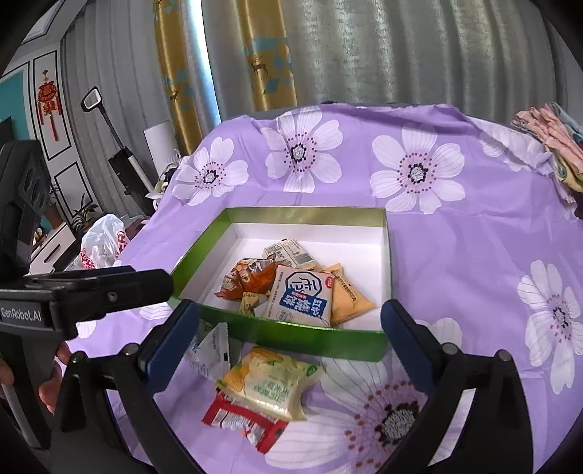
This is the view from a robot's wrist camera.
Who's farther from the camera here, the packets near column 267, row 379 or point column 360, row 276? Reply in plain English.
Ranking the packets near column 267, row 379 and point column 360, row 276 by depth, the farther comes out as point column 360, row 276.
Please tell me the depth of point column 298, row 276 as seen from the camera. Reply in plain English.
Point column 298, row 276 has a depth from the camera of 25.5 cm.
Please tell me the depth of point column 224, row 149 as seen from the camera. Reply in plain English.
Point column 224, row 149 is at a depth of 61.1 cm.
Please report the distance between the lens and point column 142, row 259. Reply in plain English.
From the look of it, point column 142, row 259 is 40.3 cm from the camera.
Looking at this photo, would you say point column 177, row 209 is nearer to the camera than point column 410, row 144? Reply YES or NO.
NO
